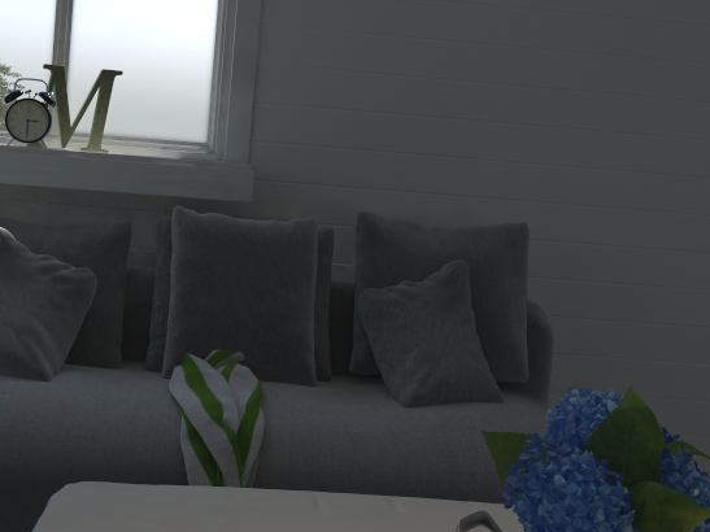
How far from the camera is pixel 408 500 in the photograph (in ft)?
6.81

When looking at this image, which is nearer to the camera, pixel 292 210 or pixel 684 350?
pixel 292 210

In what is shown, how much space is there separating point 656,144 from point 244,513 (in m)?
3.19

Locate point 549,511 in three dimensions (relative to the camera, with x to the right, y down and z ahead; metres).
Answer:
(0.20, 0.26, 1.25)

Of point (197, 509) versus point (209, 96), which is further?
point (209, 96)

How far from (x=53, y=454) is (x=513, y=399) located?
1.61 metres

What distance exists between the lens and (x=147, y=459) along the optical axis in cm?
309

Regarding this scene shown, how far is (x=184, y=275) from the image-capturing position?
3748mm

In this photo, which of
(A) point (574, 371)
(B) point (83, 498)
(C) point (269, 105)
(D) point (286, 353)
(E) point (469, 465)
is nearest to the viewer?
(B) point (83, 498)

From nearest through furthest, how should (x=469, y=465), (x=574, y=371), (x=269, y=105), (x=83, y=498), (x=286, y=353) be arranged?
(x=83, y=498) < (x=469, y=465) < (x=286, y=353) < (x=269, y=105) < (x=574, y=371)

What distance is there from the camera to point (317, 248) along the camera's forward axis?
3919 mm

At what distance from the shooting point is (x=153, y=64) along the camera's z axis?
170 inches

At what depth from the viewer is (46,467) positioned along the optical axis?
301 cm

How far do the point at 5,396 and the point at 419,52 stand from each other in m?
2.11

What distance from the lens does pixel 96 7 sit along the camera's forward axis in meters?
4.27

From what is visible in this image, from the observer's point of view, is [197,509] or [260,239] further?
[260,239]

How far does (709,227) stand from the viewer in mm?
4722

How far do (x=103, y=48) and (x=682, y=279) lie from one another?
2.45 meters

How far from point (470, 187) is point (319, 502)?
267 centimetres

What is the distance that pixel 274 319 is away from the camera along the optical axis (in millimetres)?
3760

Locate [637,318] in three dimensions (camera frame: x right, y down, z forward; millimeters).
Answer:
(1113, 204, 4714)

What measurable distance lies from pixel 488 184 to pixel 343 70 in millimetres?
723

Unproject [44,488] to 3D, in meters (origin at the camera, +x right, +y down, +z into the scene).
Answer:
(-0.81, 0.59, 2.99)
